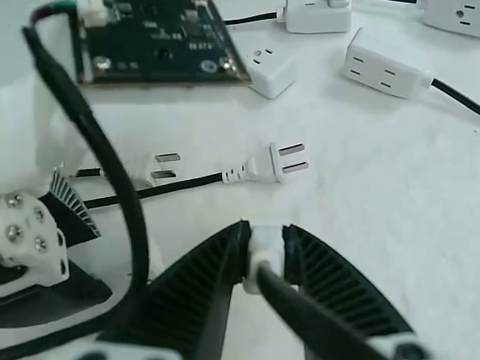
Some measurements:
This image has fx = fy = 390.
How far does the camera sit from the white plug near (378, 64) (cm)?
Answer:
24.0 cm
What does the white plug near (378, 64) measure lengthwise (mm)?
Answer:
54 mm
